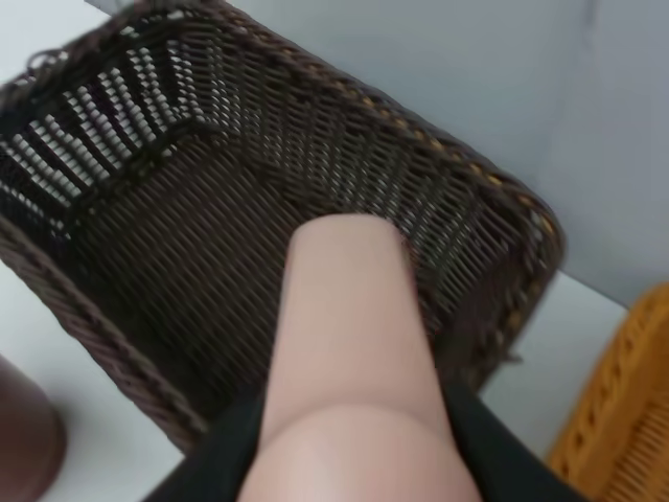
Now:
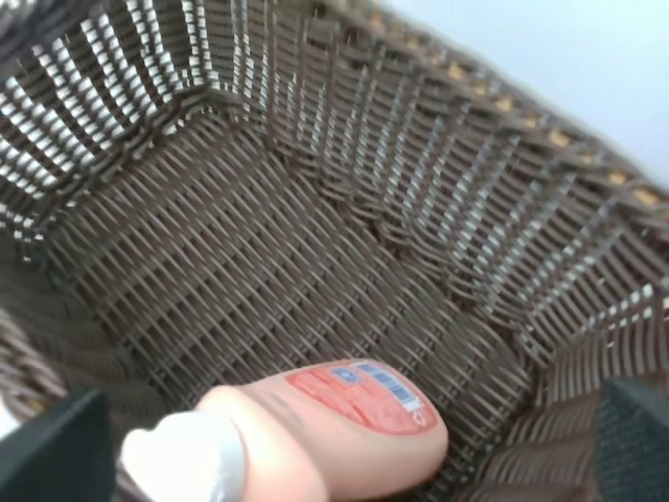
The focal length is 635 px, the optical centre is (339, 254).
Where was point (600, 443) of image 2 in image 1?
on the gripper
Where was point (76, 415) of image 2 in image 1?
on the gripper
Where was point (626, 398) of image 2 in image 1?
on the gripper
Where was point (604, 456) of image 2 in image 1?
on the gripper
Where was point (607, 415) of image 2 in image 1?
on the gripper
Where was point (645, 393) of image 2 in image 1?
on the gripper
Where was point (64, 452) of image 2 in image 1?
on the gripper
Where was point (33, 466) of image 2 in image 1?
on the gripper
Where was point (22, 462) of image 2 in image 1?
on the gripper
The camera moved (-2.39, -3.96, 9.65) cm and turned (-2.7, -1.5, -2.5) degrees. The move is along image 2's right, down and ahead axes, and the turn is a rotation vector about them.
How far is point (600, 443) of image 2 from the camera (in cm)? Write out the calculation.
Same point in image 1: it moves with the camera, so can't triangulate
Depth ≈ 11.2 cm
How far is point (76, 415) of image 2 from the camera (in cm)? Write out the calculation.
Same point in image 1: it moves with the camera, so can't triangulate
Depth ≈ 10.4 cm
